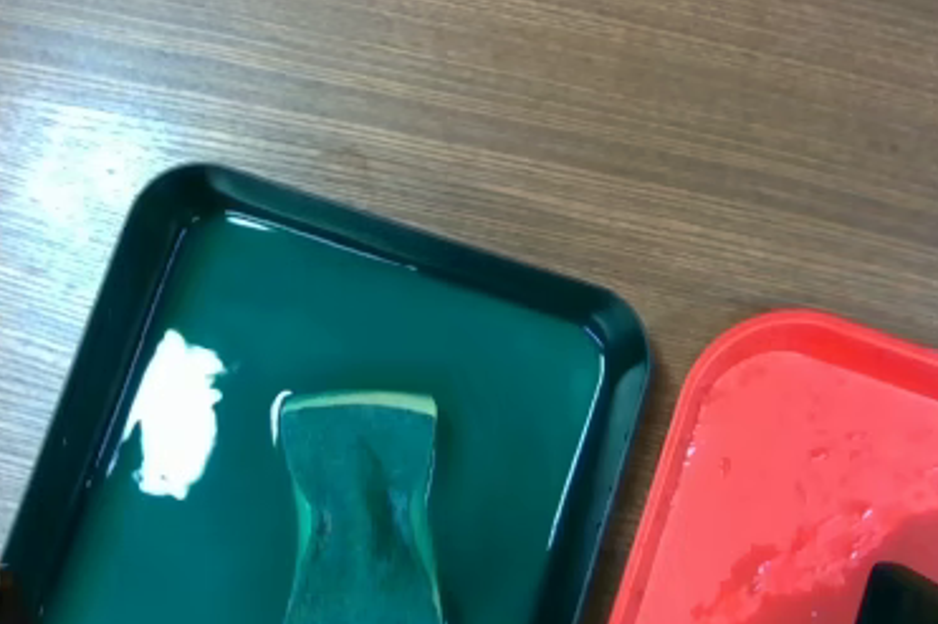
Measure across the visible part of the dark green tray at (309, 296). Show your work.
Actual size ≈ 20.1 cm
Opposite edges: (43, 445), (583, 598)
Size in pixels = √((583 - 43)² + (598 - 445)²) = 561 px
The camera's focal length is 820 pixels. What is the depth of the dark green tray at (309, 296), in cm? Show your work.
Depth = focal length × actual size / size in pixels = 820 × 20.1 / 561 = 29.4 cm
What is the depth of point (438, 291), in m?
0.32
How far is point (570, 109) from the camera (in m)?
0.34
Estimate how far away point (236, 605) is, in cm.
30.1
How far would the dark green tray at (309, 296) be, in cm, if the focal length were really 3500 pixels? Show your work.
Depth = focal length × actual size / size in pixels = 3500 × 20.1 / 561 = 125.4 cm
